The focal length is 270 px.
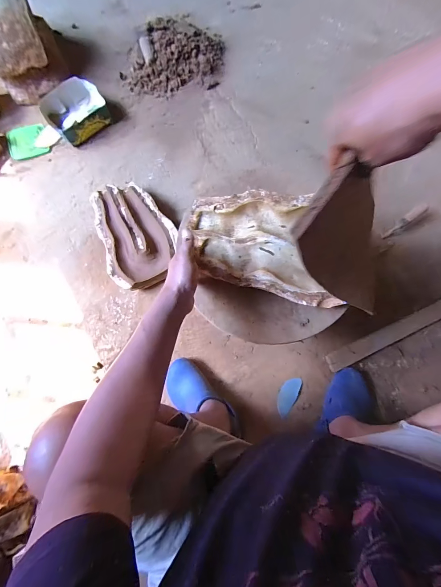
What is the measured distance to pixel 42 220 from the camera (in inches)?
35.15

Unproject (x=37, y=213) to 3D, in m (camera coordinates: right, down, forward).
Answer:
(-0.608, -0.266, 0.899)

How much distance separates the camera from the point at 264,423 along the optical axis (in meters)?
0.76

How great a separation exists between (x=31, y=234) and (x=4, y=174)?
0.26 m

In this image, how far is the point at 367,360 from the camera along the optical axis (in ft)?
2.63

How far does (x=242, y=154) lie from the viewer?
0.96 metres

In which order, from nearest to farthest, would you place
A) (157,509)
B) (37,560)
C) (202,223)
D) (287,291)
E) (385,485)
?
(37,560) < (385,485) < (157,509) < (287,291) < (202,223)

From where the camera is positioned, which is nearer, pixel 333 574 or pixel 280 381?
pixel 333 574

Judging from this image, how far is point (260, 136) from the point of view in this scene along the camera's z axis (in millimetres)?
973

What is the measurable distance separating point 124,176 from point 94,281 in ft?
1.25

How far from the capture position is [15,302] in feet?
2.78

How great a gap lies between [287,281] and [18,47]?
3.685 ft

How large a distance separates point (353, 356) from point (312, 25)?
1.26 metres

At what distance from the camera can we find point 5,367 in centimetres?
79.8

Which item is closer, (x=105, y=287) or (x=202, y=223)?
(x=202, y=223)

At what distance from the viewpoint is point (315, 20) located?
106.2cm

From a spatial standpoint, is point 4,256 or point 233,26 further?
point 233,26

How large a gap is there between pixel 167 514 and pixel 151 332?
0.784ft

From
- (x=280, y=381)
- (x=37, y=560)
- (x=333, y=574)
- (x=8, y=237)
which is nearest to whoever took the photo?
(x=333, y=574)

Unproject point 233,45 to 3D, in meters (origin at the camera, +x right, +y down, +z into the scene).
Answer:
(0.051, -0.967, 1.053)

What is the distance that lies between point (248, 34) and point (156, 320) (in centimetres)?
127.9

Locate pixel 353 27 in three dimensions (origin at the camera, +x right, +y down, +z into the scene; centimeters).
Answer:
(50.8, -101.8, 103.2)

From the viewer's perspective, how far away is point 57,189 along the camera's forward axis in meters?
0.92
